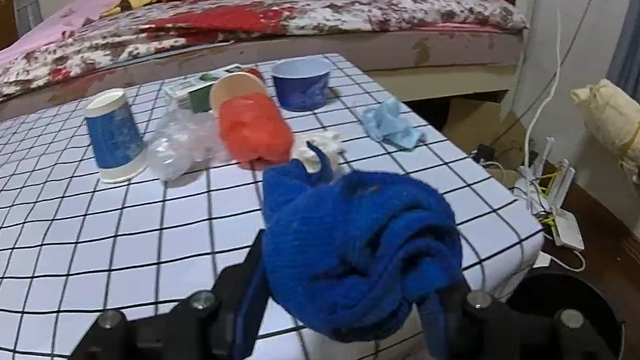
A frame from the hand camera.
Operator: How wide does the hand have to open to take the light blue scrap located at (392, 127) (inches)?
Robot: Roughly 2.3 in
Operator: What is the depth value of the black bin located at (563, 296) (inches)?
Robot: Roughly 16.4 in
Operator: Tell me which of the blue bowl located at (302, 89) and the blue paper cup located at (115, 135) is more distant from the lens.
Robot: The blue bowl
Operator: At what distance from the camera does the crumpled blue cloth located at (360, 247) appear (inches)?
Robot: Roughly 3.0 in
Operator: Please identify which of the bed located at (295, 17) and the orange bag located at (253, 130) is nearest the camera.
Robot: The orange bag
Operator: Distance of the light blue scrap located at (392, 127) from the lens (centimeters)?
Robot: Roughly 32.3 cm
